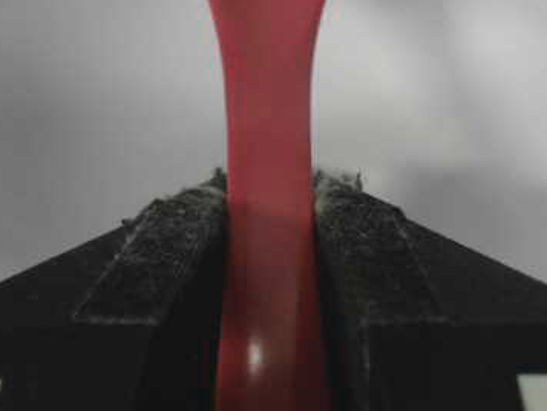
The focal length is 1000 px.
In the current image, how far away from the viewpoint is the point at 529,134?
7.54 inches

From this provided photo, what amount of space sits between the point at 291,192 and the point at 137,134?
7.9 centimetres

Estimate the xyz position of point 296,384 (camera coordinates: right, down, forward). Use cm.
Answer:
(0.3, 2.5, 14.2)

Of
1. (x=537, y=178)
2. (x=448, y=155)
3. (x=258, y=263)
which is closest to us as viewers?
(x=258, y=263)

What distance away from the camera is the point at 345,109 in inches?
8.60

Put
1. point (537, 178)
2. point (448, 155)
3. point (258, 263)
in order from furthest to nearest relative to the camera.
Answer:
point (448, 155) → point (537, 178) → point (258, 263)

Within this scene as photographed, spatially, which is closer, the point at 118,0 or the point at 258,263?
the point at 258,263

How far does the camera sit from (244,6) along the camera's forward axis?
162 millimetres

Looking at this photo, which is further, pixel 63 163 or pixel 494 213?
pixel 63 163

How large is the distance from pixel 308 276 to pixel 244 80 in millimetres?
34

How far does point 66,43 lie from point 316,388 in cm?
10.9

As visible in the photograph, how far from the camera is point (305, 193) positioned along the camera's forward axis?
0.505ft

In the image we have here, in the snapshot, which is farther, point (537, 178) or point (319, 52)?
point (319, 52)

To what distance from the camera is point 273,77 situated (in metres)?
0.16

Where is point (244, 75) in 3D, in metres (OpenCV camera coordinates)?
(-0.005, -0.021, 0.159)

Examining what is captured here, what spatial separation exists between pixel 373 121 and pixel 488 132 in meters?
0.03

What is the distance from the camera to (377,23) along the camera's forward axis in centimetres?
21.2

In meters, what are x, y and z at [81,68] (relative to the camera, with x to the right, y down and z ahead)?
(-0.042, -0.030, 0.218)

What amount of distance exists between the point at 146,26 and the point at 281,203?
0.08 m

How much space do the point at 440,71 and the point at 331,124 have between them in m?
0.03

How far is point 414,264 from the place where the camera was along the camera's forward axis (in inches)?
4.34

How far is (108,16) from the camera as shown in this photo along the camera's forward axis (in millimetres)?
217

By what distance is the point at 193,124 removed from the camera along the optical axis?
0.22 metres
